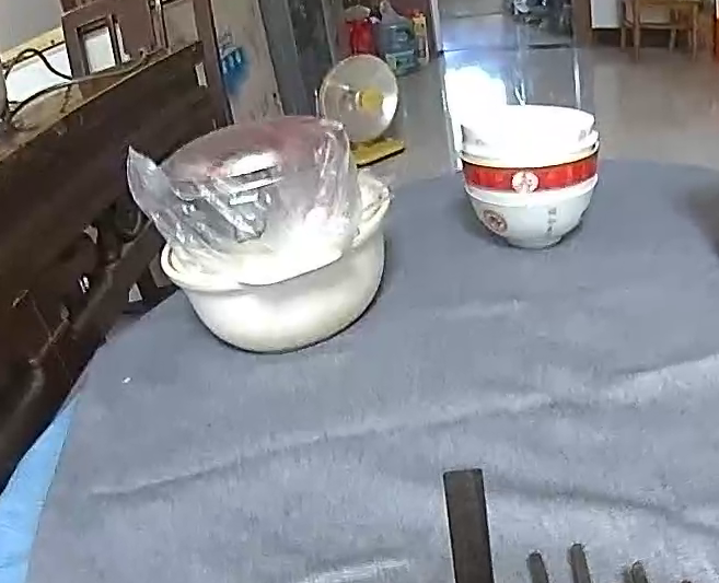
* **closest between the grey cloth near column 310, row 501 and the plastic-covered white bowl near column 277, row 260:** the grey cloth
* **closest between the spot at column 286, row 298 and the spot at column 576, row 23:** the spot at column 286, row 298
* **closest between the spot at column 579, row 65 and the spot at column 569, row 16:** the spot at column 579, row 65
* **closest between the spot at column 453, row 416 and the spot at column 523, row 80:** the spot at column 453, row 416
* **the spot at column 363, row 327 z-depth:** 528mm
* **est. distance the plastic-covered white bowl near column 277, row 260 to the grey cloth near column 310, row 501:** 169mm
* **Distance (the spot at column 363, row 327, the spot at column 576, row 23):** 4415mm
